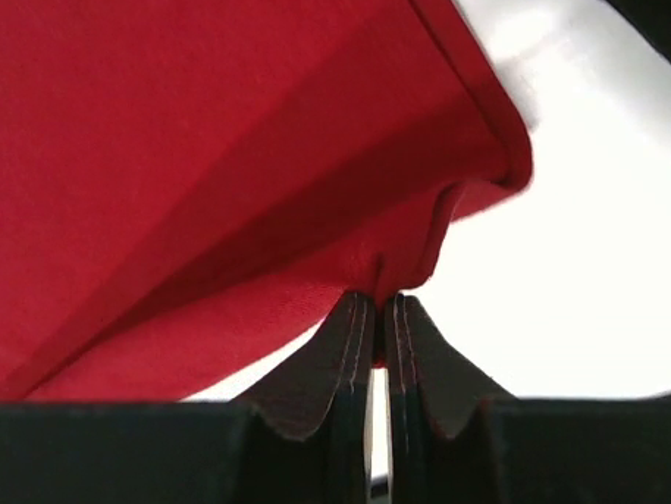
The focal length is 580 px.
Between the surface at <527, 353> and the surface at <438, 194>, which is at greater depth?

The surface at <527, 353>, I'd say.

depth of the surface at <134, 197>

0.277 m, roughly.

closest to cam between the surface at <156, 122> and the surface at <476, 375>?

the surface at <476, 375>

whats closer to the camera the surface at <197, 202> or the surface at <408, 341>

the surface at <408, 341>

Straight-line distance, the surface at <197, 202> to the surface at <156, 122>?

approx 0.040 m

